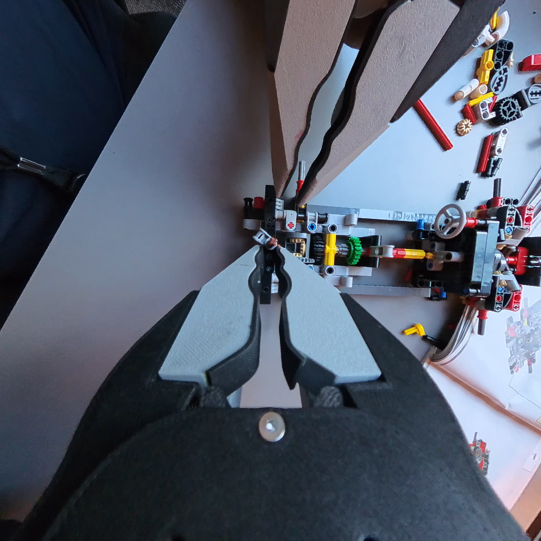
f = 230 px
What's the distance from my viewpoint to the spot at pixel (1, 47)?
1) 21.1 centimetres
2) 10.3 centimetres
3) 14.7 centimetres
3) 14.7 centimetres
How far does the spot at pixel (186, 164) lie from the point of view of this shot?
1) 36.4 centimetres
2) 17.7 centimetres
2) 17.7 centimetres
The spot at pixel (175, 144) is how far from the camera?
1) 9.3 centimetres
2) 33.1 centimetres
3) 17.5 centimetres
3) 17.5 centimetres
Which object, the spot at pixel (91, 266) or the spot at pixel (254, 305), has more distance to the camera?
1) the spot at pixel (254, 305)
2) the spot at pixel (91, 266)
2) the spot at pixel (91, 266)
